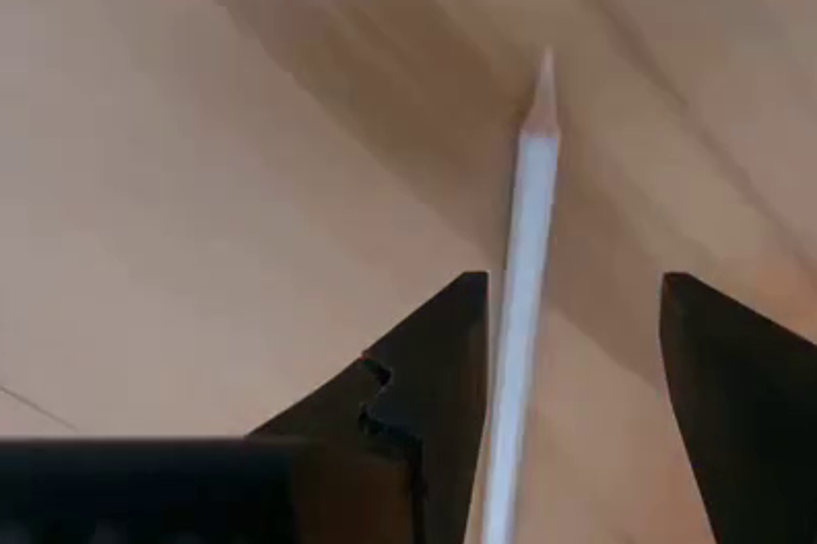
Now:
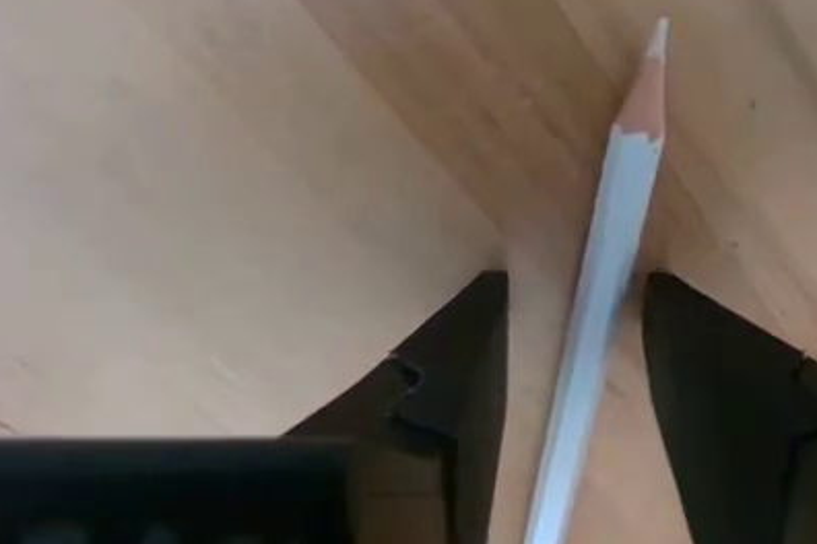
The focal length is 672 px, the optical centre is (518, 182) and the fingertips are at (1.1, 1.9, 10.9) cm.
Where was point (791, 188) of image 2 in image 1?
[654, 158]
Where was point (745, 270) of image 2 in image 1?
[629, 225]
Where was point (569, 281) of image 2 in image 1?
[499, 250]
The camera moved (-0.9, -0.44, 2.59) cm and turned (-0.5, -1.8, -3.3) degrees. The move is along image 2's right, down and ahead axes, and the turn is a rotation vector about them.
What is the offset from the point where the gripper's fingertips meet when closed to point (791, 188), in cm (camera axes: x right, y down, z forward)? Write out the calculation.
Match in image 1: (654, 158)
Lens distortion: small
Without the rotation = (654, 158) rotated by (0.5, 1.8, 3.3) degrees = (677, 160)
Parallax in x = 677 − 791 = -114 px
Pixels from centre = 677 − 518 = 159 px
Depth = (focal length × move right − pixels from centre × move ahead) / parallax = (672 × (-0.9) − 159 × 2.59) / (-114) = (-604.8 − 411.81) / (-114) = -1016.61 / (-114) = 8.9 cm
Right of the camera = (x − centre x) × depth / focal length = (791 − 518) × 8.9 / 672 = 3.6 cm
Down from the camera = (y − centre y) × depth / focal length = (188 − 182) × 8.9 / 672 = 0.1 cm
Offset = (right, down, depth) − fingertips = (3.6, 0.1, 8.9) − (1.1, 1.9, 10.9) = (2.5, -1.8, -2.0) cm
Would closing now pinch that exact spot? no
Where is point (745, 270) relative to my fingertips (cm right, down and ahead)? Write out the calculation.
Match in image 1: (629, 225)
Lens distortion: small
Without the rotation = (629, 225) rotated by (0.5, 1.8, 3.3) degrees = (648, 226)
Parallax in x = 648 − 745 = -97 px
Pixels from centre = 648 − 518 = 130 px
Depth = (focal length × move right − pixels from centre × move ahead) / parallax = (672 × (-0.9) − 130 × 2.59) / (-97) = (-604.8 − 336.7) / (-97) = -941.5 / (-97) = 9.7 cm
Right of the camera = (x − centre x) × depth / focal length = (745 − 518) × 9.7 / 672 = 3.3 cm
Down from the camera = (y − centre y) × depth / focal length = (270 − 182) × 9.7 / 672 = 1.3 cm
Offset = (right, down, depth) − fingertips = (3.3, 1.3, 9.7) − (1.1, 1.9, 10.9) = (2.2, -0.6, -1.2) cm
Would closing now pinch that exact spot? maybe
